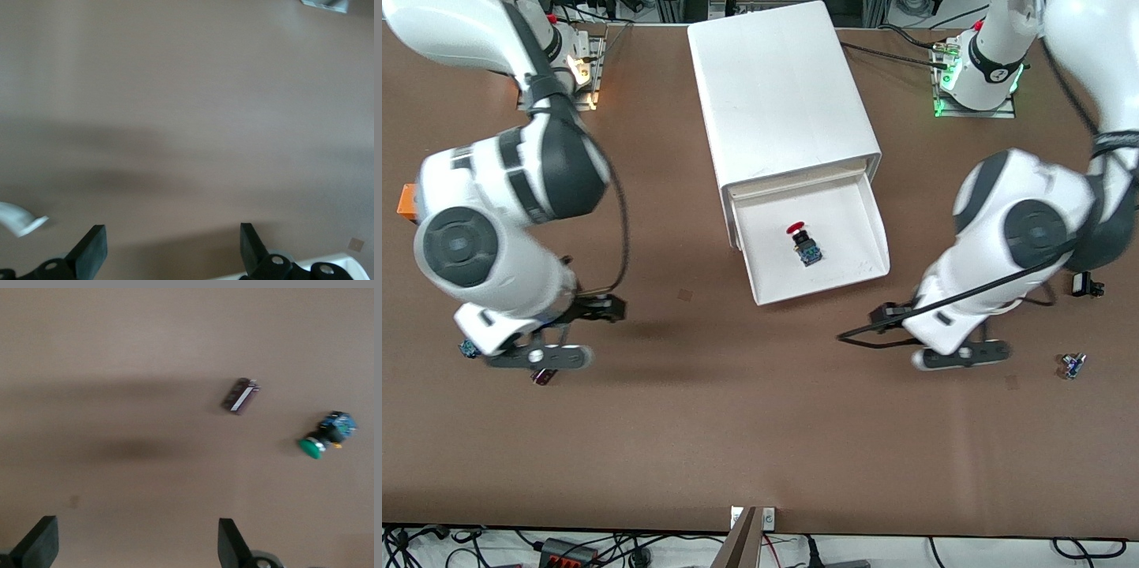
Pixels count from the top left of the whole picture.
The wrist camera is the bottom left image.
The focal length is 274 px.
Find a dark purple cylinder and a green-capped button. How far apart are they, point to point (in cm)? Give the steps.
Dark purple cylinder: at (239, 396), depth ~ 39.9 cm
Green-capped button: at (326, 436), depth ~ 41.8 cm
Difference in the image plane ~ 15.2 cm
Depth difference = 41.8 - 39.9 = 1.9 cm
Total distance = sqrt(difference in the image plane**2 + depth difference**2) = sqrt(15.2**2 + 1.9**2) = 15.3 cm
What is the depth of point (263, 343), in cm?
40.4
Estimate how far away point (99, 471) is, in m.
0.436
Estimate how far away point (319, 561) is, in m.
0.493
